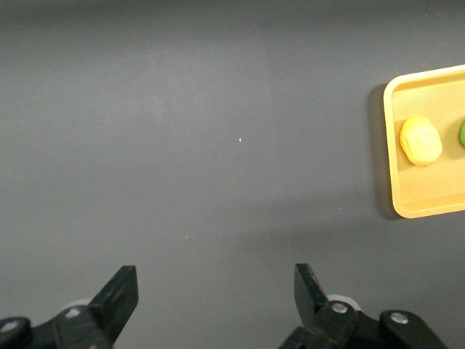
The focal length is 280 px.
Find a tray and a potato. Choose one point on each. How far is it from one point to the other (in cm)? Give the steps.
Tray: at (414, 196), depth ≈ 54.3 cm
Potato: at (420, 140), depth ≈ 47.2 cm
Offset in the image plane ≈ 10.6 cm
Depth offset = 54.3 − 47.2 = 7.1 cm
Distance = √(offset in the image plane² + depth offset²) = √(10.6² + 7.1²) = 12.8 cm
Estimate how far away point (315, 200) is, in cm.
55.1
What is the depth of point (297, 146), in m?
0.538
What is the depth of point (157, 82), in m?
0.523
